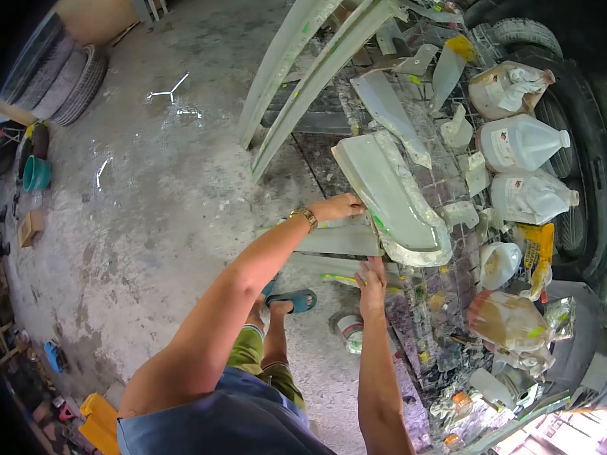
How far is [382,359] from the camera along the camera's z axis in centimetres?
37.1

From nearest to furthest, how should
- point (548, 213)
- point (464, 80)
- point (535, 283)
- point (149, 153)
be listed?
point (548, 213), point (535, 283), point (464, 80), point (149, 153)

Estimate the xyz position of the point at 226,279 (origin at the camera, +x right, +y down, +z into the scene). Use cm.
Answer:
(-10.7, 7.1, 30.3)

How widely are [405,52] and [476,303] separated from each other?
2.408 feet

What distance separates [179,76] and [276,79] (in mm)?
1054

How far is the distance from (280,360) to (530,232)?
1.000m

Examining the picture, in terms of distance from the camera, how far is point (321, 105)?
3.247 feet

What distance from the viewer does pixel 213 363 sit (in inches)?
8.01

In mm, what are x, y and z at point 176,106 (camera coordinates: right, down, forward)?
(-794, -724, 1120)

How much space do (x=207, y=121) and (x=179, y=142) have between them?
20.1cm

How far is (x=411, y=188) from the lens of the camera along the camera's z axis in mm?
445

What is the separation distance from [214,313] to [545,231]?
37.56 inches

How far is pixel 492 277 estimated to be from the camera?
19.36 inches

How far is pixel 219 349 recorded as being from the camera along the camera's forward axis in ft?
0.720

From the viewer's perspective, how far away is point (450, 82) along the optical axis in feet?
1.533

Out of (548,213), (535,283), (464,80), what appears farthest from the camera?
(464,80)

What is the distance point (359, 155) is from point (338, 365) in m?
1.367

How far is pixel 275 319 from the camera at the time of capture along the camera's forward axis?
3.438ft

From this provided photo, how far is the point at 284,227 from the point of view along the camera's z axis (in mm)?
409

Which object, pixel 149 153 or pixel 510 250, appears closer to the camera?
pixel 510 250

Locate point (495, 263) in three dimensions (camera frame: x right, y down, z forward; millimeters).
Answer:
(553, 103, 498)

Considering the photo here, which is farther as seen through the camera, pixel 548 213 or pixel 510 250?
pixel 510 250

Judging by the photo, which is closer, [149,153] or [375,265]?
[375,265]
